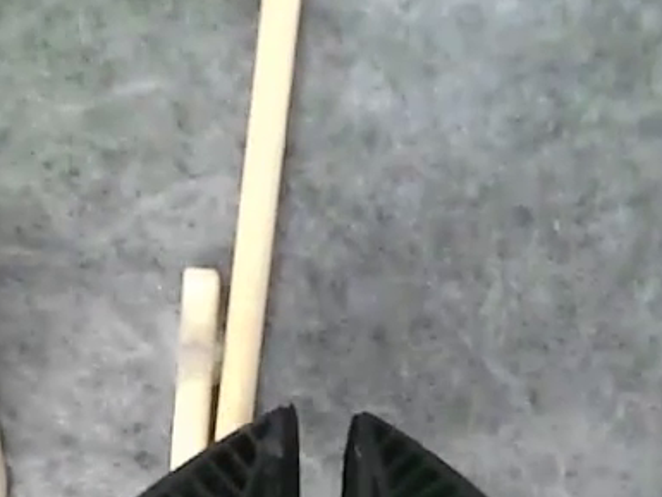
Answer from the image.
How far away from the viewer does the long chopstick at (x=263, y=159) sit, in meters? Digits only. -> 0.126
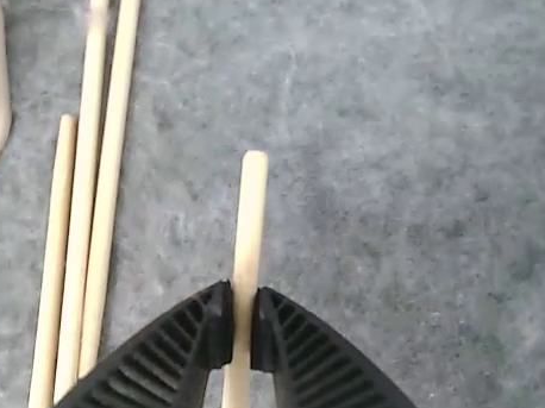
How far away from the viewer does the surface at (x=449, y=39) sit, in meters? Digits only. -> 0.154
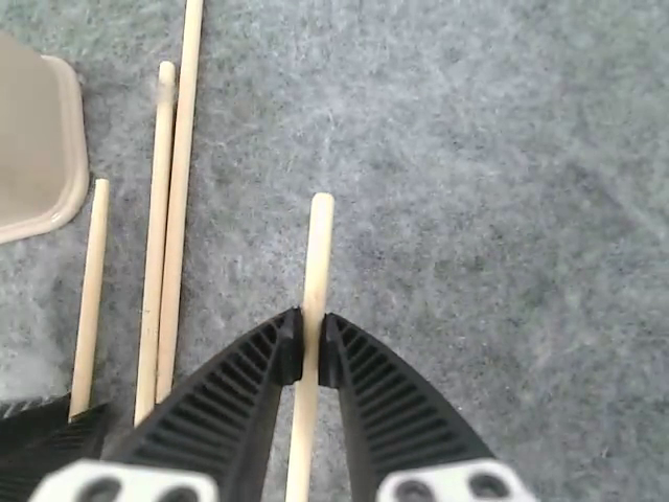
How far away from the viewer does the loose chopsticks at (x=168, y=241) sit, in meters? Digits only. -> 0.166
